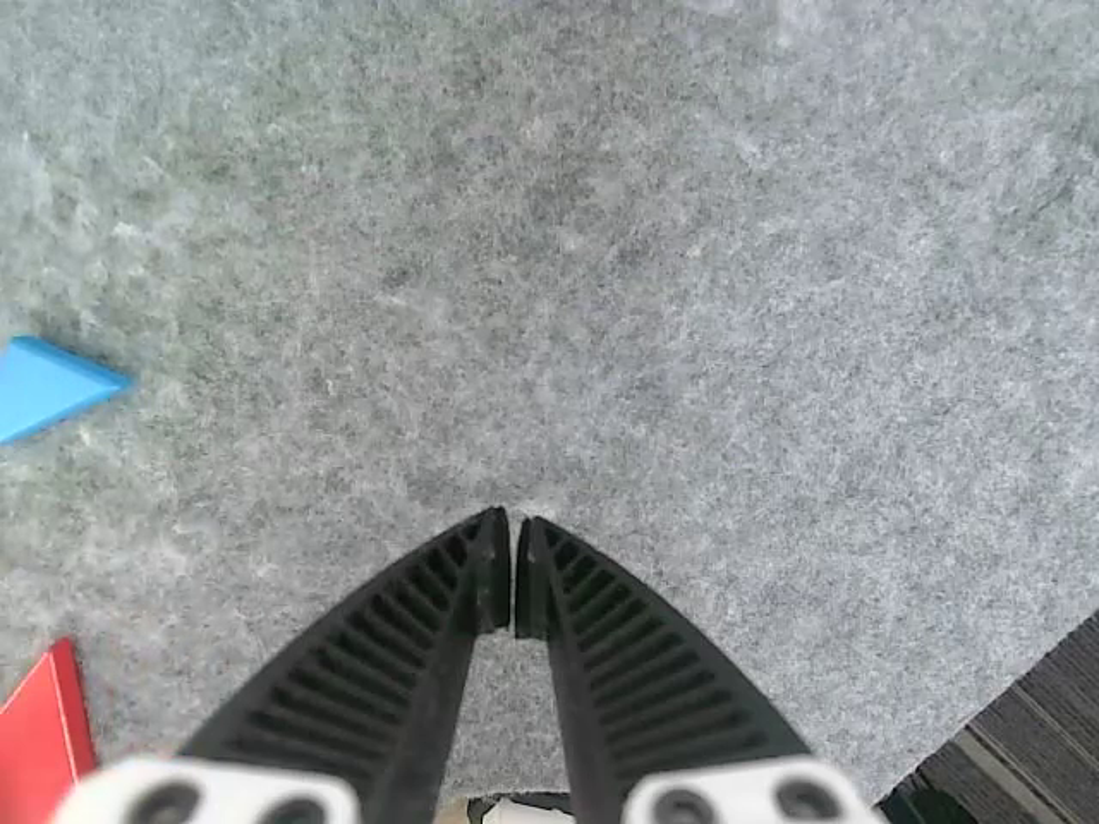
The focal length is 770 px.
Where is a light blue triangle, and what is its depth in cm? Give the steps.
Location: (43, 387)
Edge pixels: (33, 336), (68, 416)
Size in the image = sqrt((68 - 33)**2 + (416 - 336)**2) = 87 px
Actual size ~ 2.4 cm
Depth = focal length * actual size / size in the image = 770 * 2.4 / 87 = 21.2 cm
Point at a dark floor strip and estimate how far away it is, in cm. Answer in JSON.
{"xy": [1031, 740], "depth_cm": 96.3}
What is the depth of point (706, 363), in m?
0.217
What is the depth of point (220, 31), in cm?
20.8
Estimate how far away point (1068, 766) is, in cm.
96.6
